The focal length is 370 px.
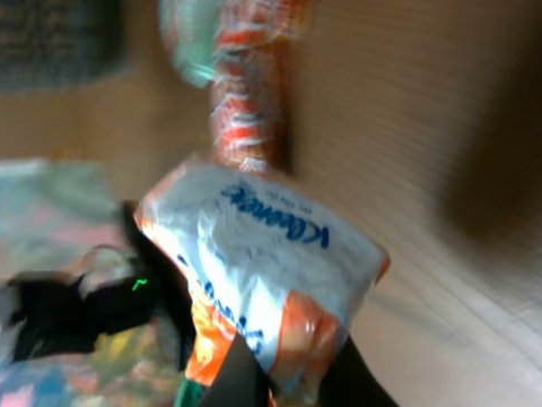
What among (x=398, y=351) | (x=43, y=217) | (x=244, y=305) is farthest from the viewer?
(x=43, y=217)

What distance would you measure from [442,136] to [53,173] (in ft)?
3.134

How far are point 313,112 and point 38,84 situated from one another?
0.386 metres

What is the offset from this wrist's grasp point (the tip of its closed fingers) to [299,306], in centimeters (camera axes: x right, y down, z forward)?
(0.2, -1.6, -3.0)

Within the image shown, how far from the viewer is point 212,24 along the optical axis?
0.204 metres

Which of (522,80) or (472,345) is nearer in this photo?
(522,80)

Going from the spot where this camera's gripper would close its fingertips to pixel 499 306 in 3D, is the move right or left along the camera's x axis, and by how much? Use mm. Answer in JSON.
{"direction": "right", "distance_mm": 75}

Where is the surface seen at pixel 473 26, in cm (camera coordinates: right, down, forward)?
(6.5, -5.7, 11.5)

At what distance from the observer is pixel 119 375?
136.6 centimetres

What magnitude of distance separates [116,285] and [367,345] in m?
0.351

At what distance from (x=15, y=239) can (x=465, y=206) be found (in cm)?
105.0

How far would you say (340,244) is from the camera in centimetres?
7.5

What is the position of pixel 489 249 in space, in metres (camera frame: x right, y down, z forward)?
(0.074, 0.016, 0.122)

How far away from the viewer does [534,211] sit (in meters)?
0.108

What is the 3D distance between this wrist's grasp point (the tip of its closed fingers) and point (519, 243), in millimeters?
81

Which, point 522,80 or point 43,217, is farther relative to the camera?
point 43,217

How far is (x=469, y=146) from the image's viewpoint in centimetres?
12.2

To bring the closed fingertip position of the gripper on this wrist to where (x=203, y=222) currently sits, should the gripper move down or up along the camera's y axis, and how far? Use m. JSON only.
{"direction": "up", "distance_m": 0.031}

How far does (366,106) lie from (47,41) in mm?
399

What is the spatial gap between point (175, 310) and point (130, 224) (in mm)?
192

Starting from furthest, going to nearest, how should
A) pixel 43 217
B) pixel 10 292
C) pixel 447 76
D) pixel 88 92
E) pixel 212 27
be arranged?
pixel 43 217
pixel 88 92
pixel 10 292
pixel 212 27
pixel 447 76

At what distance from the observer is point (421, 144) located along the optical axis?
137 millimetres

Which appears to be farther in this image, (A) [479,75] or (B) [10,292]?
(B) [10,292]

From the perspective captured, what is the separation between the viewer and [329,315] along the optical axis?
66 millimetres

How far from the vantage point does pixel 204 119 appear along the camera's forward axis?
0.303 metres

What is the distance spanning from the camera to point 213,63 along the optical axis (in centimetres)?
20.4

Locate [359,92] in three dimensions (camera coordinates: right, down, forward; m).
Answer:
(0.039, -0.049, 0.159)
